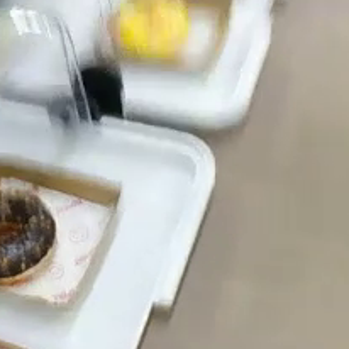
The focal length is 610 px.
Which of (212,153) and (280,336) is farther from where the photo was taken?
(212,153)

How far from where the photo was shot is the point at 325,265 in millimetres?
542

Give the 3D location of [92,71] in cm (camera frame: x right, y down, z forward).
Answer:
(-8.1, -10.3, 60.4)

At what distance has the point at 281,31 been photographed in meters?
0.748

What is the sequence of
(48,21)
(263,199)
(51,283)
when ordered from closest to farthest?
(48,21) < (51,283) < (263,199)

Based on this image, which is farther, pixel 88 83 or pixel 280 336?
pixel 88 83

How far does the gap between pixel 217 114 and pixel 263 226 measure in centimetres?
12.7

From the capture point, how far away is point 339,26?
75.9 centimetres

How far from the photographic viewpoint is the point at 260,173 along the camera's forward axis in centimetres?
60.6

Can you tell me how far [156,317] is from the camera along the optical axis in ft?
1.675

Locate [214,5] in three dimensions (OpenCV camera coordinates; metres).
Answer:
(0.052, -0.215, 0.764)

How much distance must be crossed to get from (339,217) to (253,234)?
87mm

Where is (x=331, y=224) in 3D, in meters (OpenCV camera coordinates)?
(0.149, 0.045, 0.569)

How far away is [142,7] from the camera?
72.6 cm

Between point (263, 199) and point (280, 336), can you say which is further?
point (263, 199)

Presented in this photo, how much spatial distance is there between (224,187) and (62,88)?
0.599 ft

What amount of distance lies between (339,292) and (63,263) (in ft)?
0.814

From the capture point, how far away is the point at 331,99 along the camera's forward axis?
2.213ft

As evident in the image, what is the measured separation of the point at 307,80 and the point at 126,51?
0.209 meters

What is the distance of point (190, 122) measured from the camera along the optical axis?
25.46 inches

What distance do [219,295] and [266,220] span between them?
3.60 inches

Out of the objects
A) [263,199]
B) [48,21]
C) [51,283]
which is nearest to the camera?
[48,21]

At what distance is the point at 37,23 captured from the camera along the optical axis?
1.547 feet
